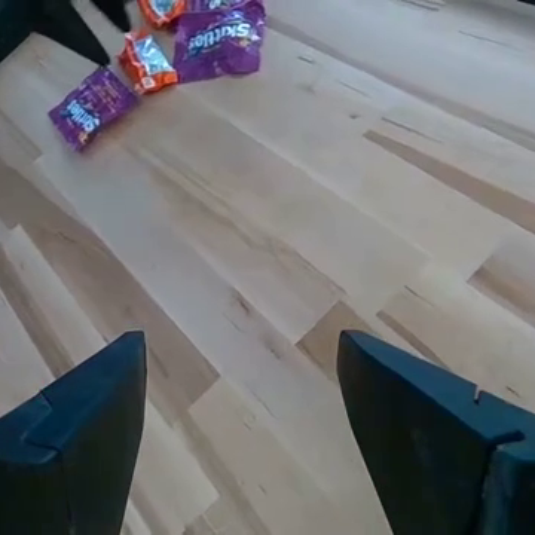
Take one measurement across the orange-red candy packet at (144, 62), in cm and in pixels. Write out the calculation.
Physical span ≈ 3.6 cm
Opposite edges: (126, 72), (162, 53)
Apparent span = sqrt((162 - 126)^2 + (72 - 53)^2) = 41 px
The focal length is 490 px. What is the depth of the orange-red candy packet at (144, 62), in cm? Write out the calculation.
Distance from the camera = focal length * physical span / apparent span = 490 * 3.6 / 41 = 43.0 cm
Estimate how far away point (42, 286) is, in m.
0.38
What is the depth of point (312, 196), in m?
0.32
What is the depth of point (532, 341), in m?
0.24
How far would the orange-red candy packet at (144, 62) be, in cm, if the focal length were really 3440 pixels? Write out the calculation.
Distance from the camera = focal length * physical span / apparent span = 3440 * 3.6 / 41 = 302.0 cm
